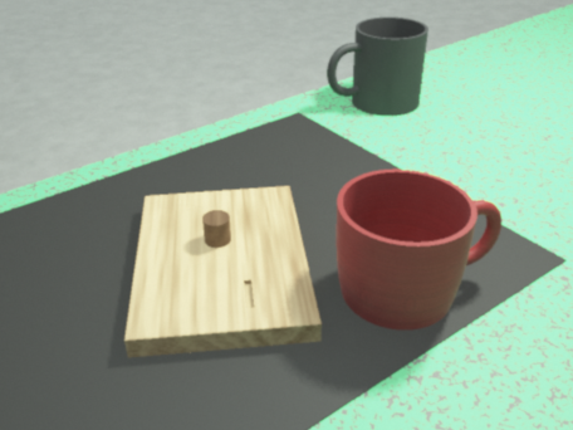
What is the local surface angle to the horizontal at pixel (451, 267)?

88 degrees

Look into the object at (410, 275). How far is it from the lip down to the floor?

70 millimetres

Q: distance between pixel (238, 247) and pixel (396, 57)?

296 millimetres

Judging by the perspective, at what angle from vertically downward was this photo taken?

55 degrees

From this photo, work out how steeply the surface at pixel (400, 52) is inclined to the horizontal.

90 degrees

